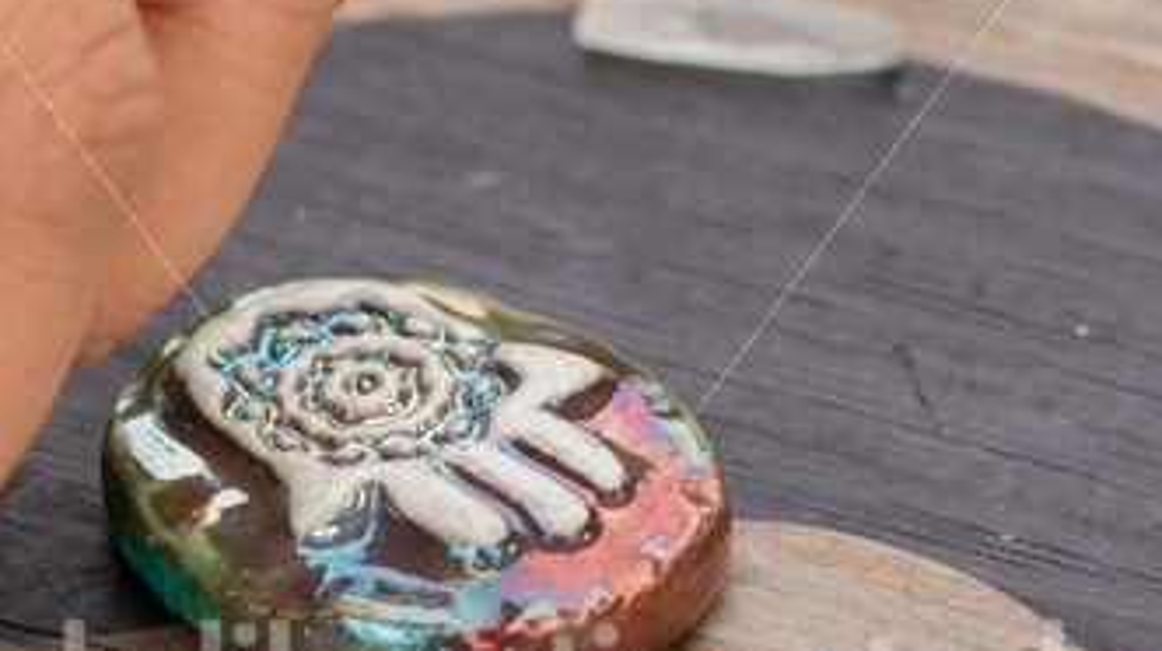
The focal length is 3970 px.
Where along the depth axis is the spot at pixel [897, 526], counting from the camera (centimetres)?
29.8
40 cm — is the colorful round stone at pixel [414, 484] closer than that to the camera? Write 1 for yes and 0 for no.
1
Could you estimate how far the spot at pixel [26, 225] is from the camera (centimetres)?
26.4
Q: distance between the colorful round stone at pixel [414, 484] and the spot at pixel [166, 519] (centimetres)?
1.8
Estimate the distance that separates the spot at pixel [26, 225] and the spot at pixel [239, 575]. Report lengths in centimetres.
3.1
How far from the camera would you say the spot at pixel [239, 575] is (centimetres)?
28.1
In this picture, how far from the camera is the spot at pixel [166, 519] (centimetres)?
28.6
